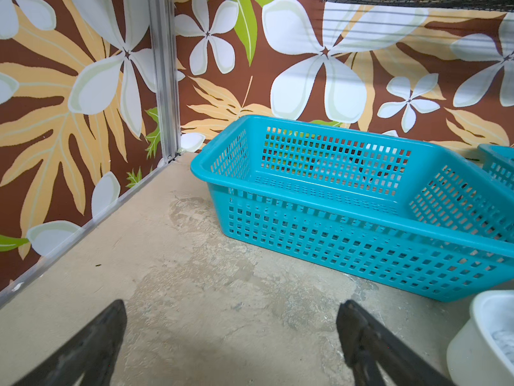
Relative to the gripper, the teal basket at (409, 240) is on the right.
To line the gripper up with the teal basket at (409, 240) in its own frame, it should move 16.0 centimeters right and 3.9 centimeters down.
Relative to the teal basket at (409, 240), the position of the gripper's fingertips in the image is lower.
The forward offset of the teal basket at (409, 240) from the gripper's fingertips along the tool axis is 9.4 centimeters.
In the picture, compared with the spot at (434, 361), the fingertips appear higher.
